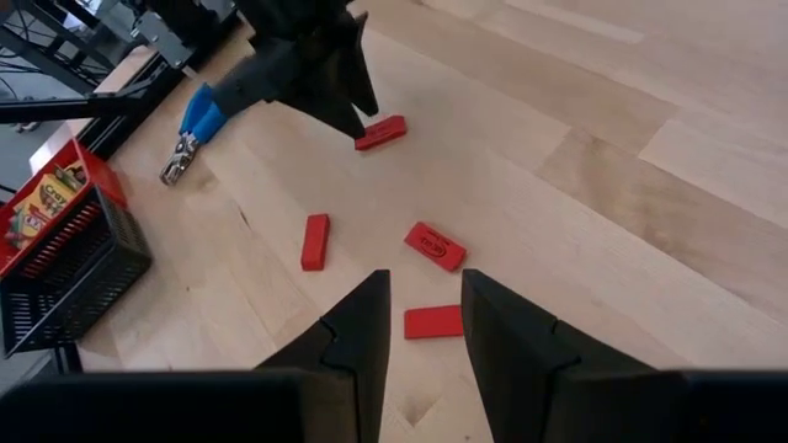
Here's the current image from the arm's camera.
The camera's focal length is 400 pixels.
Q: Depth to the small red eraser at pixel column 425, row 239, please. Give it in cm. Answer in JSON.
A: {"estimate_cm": 30.5}
